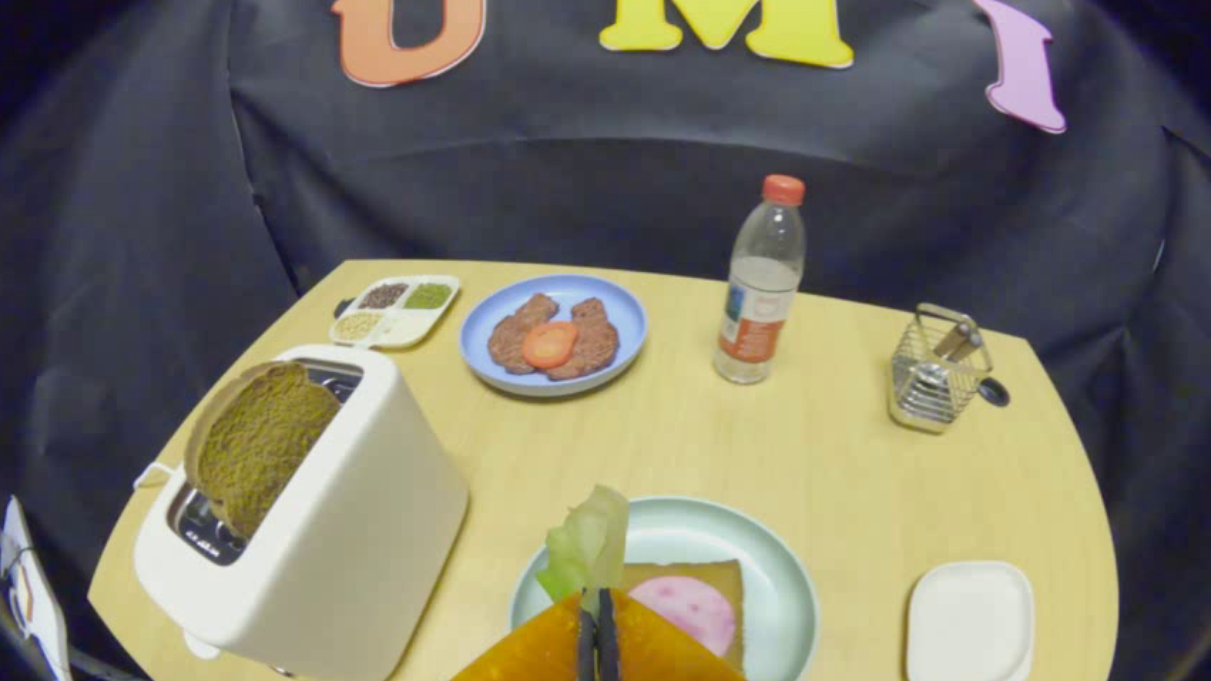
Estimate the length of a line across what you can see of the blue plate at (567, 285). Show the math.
Actual size ≈ 20.8 cm
Edges: (462, 351), (646, 320)
Size in pixels = √((646 − 462)² + (351 − 320)²) = 187 px
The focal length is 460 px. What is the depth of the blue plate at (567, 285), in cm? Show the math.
Depth = focal length × actual size ÷ size in pixels = 460 × 20.8 ÷ 187 = 51.2 cm
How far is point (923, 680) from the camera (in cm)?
21.8
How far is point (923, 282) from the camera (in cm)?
64.0
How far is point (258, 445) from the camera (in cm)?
18.5
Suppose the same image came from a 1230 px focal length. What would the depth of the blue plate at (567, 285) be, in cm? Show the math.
Depth = focal length × actual size ÷ size in pixels = 1230 × 20.8 ÷ 187 = 136.8 cm
